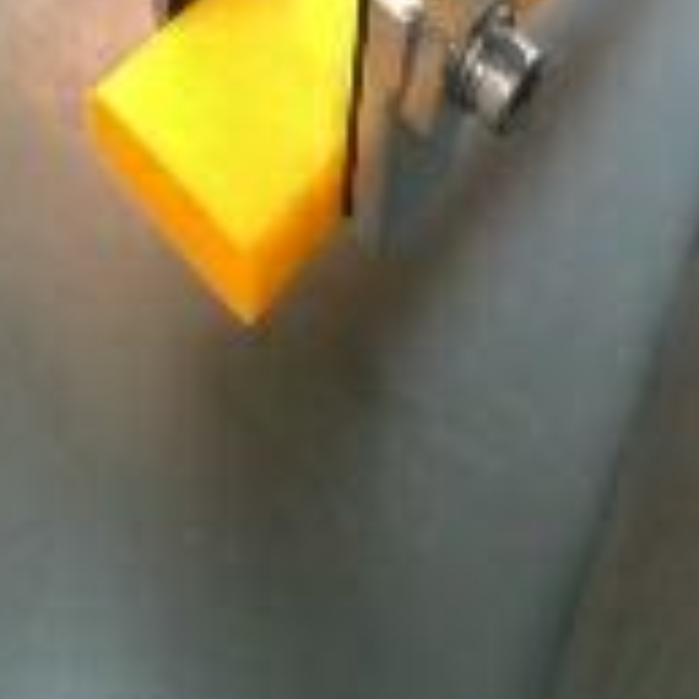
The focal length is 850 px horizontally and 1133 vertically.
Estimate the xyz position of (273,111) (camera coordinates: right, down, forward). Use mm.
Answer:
(-13, -30, 141)

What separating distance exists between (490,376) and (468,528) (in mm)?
25

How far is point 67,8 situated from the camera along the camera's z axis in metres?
0.20

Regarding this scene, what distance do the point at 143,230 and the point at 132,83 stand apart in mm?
39

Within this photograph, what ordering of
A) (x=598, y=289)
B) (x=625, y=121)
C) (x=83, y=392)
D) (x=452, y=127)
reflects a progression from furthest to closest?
1. (x=625, y=121)
2. (x=598, y=289)
3. (x=83, y=392)
4. (x=452, y=127)

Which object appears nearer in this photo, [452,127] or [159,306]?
[452,127]

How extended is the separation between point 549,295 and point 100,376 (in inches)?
3.62

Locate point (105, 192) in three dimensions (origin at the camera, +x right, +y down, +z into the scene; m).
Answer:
(-0.054, -0.026, 0.180)

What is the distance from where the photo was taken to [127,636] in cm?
14.3

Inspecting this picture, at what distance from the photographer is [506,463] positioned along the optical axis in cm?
16.3

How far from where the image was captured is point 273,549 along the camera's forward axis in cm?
15.1

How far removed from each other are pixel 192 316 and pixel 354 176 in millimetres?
49

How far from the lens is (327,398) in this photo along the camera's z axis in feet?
0.54

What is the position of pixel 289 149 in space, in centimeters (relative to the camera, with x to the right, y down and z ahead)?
(-1.0, -2.5, 13.8)

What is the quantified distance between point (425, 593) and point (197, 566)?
0.04 metres

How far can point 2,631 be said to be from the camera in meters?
0.14

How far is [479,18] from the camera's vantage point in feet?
0.38

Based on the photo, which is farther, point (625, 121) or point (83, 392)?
point (625, 121)

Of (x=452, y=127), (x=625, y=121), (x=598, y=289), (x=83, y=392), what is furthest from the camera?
(x=625, y=121)

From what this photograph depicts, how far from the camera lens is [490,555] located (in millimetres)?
155

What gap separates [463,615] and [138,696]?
0.182 feet

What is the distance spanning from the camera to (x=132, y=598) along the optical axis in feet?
0.48

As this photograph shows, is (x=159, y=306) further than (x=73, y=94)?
No
